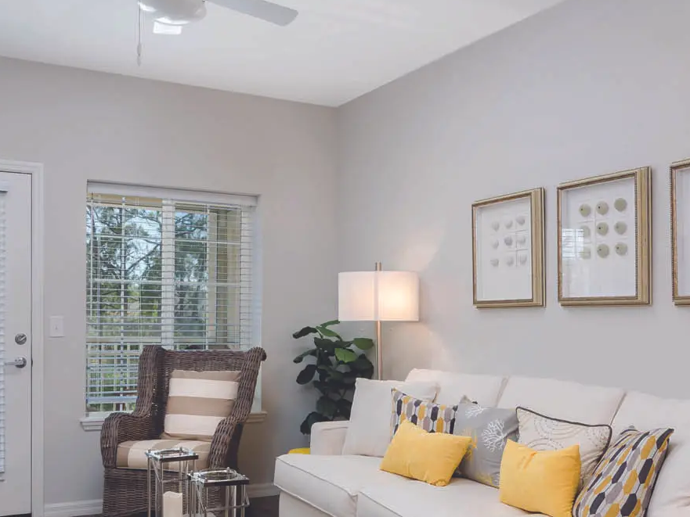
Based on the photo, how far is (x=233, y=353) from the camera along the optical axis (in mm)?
4738

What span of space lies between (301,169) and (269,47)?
1.25 metres

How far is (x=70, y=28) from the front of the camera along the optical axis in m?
4.09

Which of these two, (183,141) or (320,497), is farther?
(183,141)

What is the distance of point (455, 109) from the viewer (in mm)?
4568

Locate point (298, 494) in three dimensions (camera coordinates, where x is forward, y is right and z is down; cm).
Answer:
(372, -23, 115)

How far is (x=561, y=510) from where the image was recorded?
2822 mm

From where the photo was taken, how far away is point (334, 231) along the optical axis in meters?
5.63

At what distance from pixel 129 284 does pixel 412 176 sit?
1894 millimetres

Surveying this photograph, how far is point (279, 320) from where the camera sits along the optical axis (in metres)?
5.35

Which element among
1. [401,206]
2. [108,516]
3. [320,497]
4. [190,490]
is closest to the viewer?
[190,490]

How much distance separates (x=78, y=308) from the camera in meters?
4.62

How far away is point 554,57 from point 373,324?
210cm

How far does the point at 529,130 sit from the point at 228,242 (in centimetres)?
218

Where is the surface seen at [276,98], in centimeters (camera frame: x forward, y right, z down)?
(547, -49, -109)

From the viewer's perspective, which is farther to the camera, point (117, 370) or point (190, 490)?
point (117, 370)

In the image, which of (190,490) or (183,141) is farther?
(183,141)

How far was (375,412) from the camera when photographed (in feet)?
13.2

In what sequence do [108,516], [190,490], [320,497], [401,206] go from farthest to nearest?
[401,206]
[108,516]
[320,497]
[190,490]

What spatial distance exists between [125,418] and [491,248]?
223 cm

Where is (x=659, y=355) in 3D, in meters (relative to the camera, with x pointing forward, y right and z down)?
(3.36, 1.30, 0.41)

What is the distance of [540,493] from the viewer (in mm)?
2871

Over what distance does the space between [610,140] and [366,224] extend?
2.00 metres
